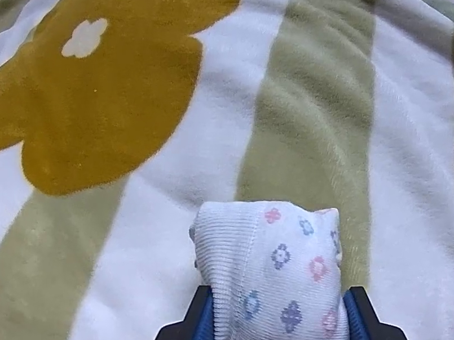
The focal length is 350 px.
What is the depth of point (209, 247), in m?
0.125
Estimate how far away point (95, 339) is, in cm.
13.8
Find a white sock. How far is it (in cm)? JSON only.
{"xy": [270, 258], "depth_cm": 11.4}
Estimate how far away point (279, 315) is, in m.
0.106
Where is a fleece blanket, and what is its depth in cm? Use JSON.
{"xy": [31, 148], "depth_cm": 19.5}
